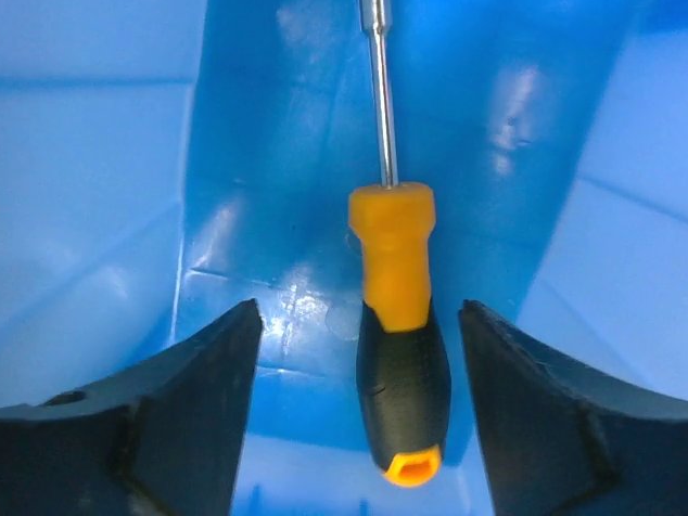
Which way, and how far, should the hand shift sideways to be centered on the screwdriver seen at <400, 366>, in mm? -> For the screwdriver seen at <400, 366>: 13mm to the right.
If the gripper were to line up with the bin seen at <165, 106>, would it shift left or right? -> Easy: left.
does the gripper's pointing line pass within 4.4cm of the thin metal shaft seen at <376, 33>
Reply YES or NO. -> NO
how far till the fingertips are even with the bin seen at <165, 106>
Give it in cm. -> The bin seen at <165, 106> is 4.4cm ahead.
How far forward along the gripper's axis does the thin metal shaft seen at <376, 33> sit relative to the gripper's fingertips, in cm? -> 5.5cm.
